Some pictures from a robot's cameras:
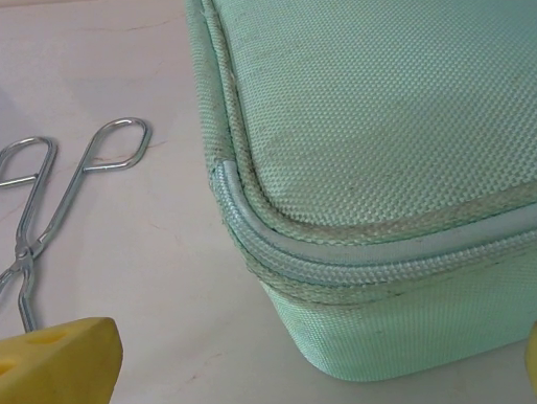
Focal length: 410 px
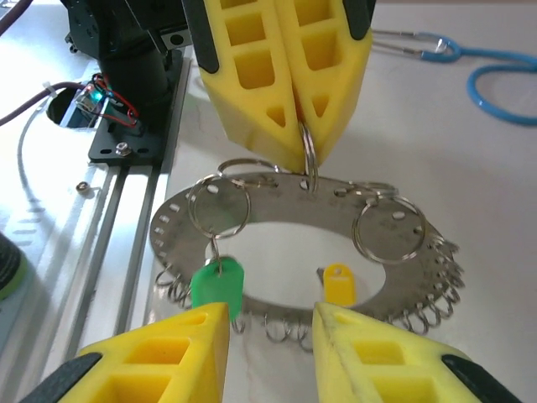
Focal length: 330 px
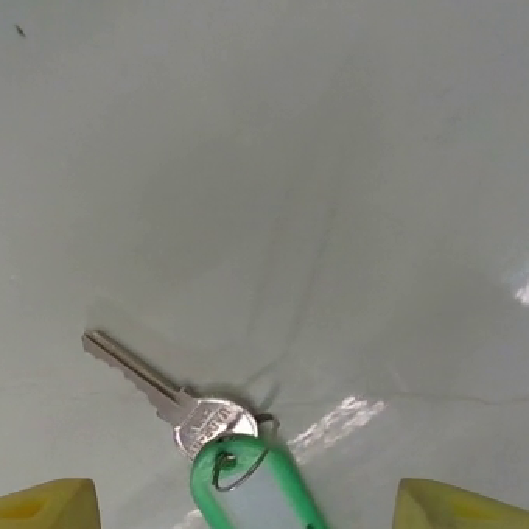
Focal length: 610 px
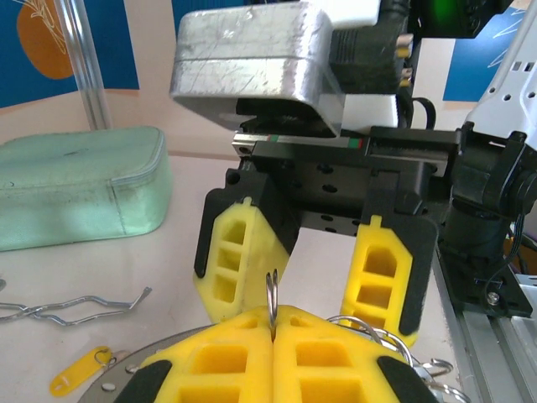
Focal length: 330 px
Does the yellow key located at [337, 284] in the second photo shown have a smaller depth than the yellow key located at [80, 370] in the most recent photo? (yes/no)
Yes.
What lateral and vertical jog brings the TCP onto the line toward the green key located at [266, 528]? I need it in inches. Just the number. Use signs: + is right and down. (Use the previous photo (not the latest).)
[0.2, 1.3]
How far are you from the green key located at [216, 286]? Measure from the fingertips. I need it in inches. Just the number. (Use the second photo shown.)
1.7
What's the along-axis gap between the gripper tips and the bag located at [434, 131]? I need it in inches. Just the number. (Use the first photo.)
1.2
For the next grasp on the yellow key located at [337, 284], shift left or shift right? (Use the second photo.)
right
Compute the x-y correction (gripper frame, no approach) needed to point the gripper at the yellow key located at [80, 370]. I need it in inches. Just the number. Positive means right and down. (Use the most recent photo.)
[-6.3, 6.8]
